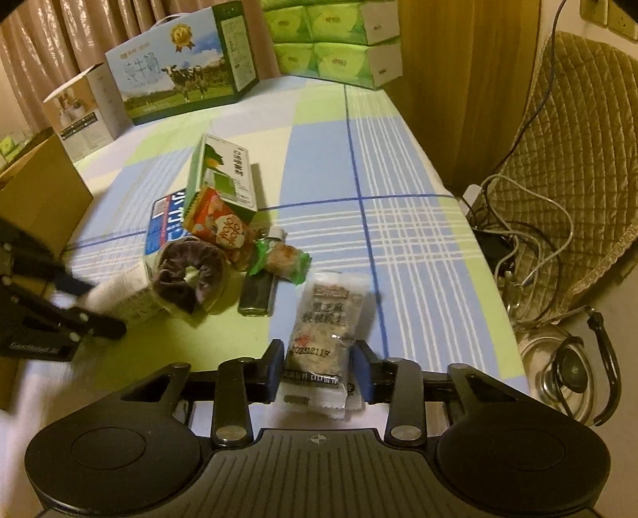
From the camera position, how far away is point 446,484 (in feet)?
0.14

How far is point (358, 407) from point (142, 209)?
1.057ft

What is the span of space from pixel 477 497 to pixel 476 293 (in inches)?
7.24

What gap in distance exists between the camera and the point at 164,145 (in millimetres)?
410

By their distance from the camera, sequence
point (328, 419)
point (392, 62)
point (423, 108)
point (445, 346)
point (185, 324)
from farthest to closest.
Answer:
point (423, 108)
point (392, 62)
point (185, 324)
point (445, 346)
point (328, 419)

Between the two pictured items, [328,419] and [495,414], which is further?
[328,419]

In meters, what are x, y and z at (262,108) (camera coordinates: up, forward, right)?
(0.276, 0.431, -0.092)

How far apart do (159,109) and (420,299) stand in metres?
0.61

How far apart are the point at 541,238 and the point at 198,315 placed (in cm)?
70.8

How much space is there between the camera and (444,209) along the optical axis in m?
0.25

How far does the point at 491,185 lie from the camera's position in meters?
0.68

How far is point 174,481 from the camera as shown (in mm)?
39

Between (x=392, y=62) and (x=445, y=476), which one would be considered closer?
(x=445, y=476)

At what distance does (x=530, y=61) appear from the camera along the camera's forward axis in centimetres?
45.9

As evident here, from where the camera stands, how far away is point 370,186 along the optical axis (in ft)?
0.91

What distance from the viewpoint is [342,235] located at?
243 millimetres

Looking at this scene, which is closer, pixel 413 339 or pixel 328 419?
pixel 328 419

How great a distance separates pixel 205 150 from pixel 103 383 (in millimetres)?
230

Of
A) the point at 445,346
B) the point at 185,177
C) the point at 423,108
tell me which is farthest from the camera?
the point at 423,108

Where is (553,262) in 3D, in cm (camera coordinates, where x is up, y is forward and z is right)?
(3.0, 51.1, 52.2)

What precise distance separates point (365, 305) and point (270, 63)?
603mm

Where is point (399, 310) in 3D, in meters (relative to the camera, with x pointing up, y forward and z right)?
(-0.024, 0.196, 0.055)

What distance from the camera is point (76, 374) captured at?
188mm
